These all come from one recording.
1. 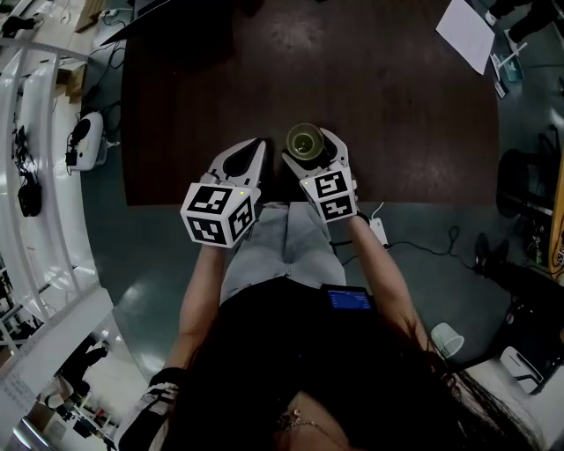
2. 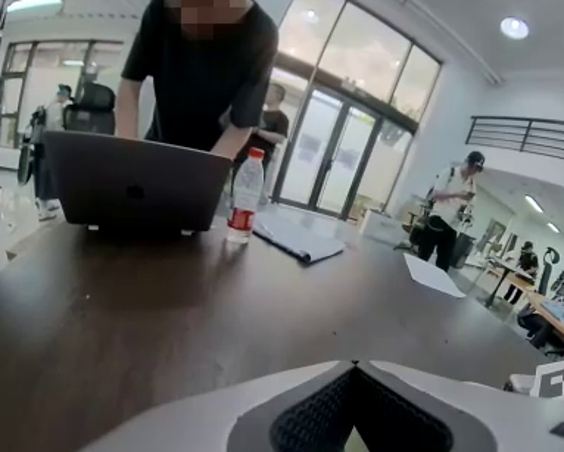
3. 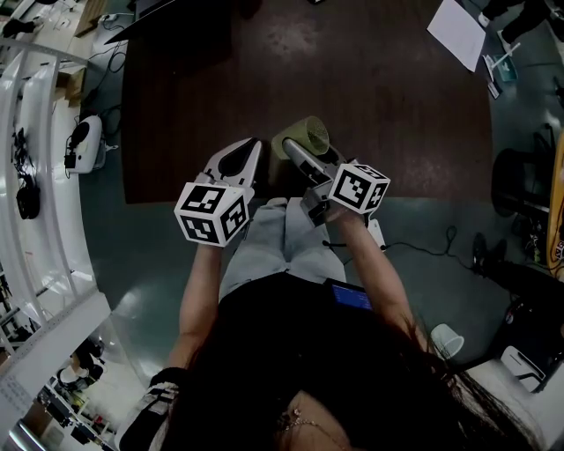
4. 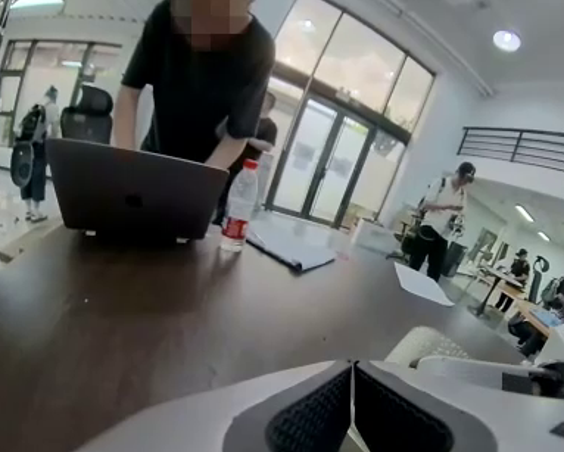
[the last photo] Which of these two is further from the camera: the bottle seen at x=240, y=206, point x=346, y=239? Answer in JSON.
{"estimate": "point x=346, y=239"}
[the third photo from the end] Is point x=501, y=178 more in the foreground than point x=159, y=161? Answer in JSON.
{"estimate": false}
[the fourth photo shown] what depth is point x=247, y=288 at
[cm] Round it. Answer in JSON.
{"estimate_cm": 43}
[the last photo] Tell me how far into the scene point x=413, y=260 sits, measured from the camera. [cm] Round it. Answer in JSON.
{"estimate_cm": 195}
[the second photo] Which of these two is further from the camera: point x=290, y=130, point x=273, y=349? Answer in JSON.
{"estimate": "point x=290, y=130"}
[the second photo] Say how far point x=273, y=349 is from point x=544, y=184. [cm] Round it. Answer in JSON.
{"estimate_cm": 475}
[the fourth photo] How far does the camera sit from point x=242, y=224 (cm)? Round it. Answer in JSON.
{"estimate_cm": 56}
